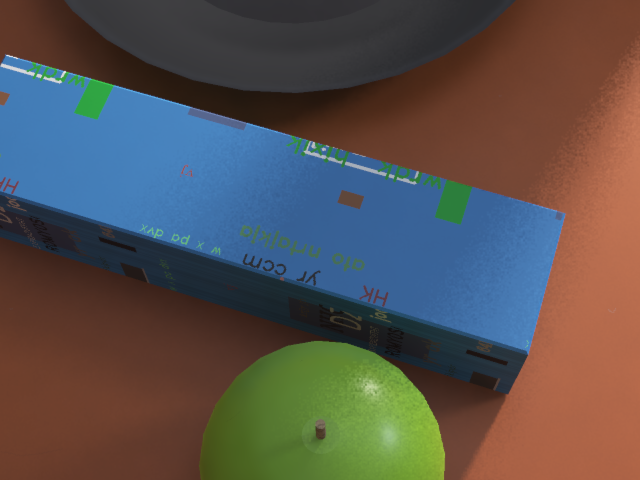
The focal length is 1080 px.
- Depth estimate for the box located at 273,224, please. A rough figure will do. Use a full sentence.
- The camera is separated from the box located at 273,224 by 32 cm.
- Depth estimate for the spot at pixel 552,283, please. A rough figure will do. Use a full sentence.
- The camera is separated from the spot at pixel 552,283 by 36 cm.
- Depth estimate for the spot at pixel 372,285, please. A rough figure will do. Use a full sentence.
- The camera is separated from the spot at pixel 372,285 by 31 cm.
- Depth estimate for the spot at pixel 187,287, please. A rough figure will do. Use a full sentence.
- The camera is separated from the spot at pixel 187,287 by 35 cm.
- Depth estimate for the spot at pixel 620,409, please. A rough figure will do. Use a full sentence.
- The camera is separated from the spot at pixel 620,409 by 34 cm.
